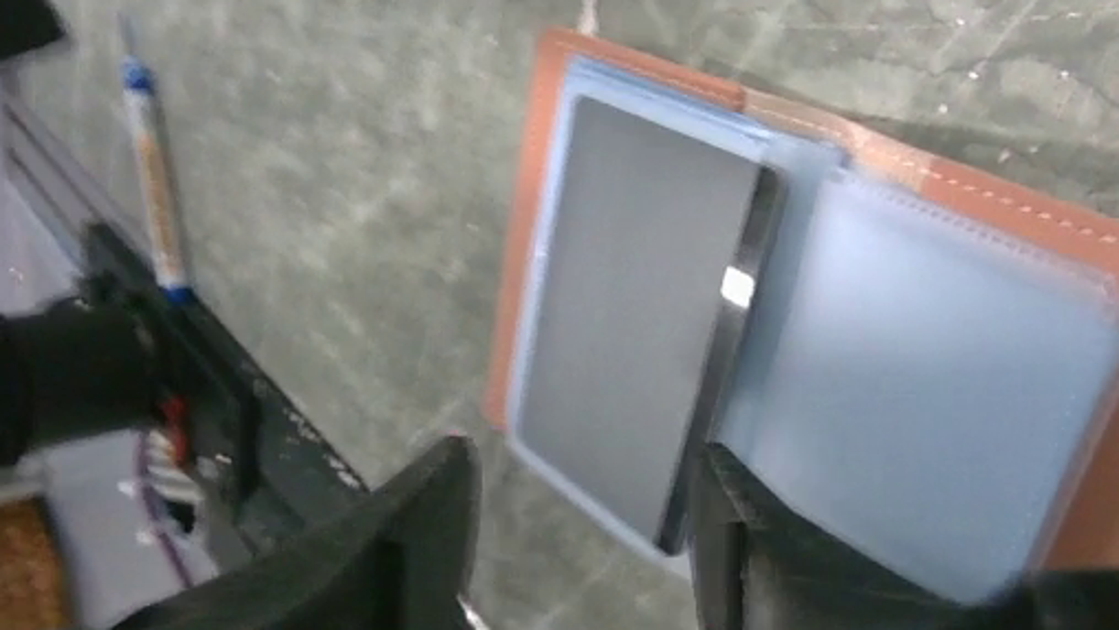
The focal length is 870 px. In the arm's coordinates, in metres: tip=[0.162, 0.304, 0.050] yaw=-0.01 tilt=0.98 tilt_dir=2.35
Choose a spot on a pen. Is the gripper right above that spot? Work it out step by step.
Pen: at (142, 104)
Spot straight below the gripper: (708, 414)
Gap right in the image ≈ -0.327 m
Gap up in the image ≈ 0.064 m
Image right, in the arm's axes = (cos(yaw), sin(yaw)) = (cos(-0.01), sin(-0.01)) = (1.000, -0.010)
Image up, in the arm's axes = (-sin(yaw), cos(yaw)) = (0.010, 1.000)
Move = gap right × image right + gap up × image up = -0.327 × (1.000, -0.010) + 0.064 × (0.010, 1.000) = (-0.326, 0.067) m
New position = tip + move = (0.162, 0.304) + (-0.326, 0.067) = (-0.164, 0.371) m
Distance to move = √((-0.326)² + 0.067²) = 0.333 m
Lined up (within 0.02 m)? 0.333 ≥ 0.02, so no
